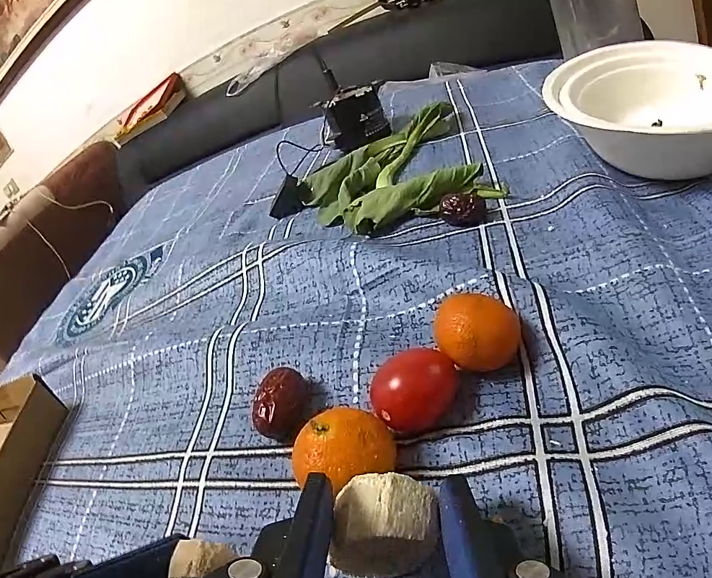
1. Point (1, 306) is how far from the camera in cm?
121.3 cm
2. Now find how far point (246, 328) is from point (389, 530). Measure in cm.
16.0 cm
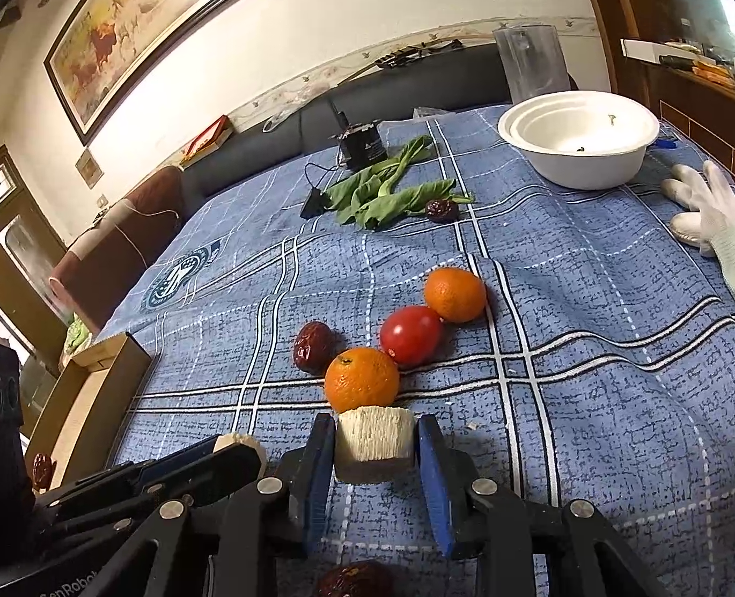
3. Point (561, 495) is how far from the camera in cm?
9.1 cm
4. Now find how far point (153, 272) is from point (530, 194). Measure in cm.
57.5 cm
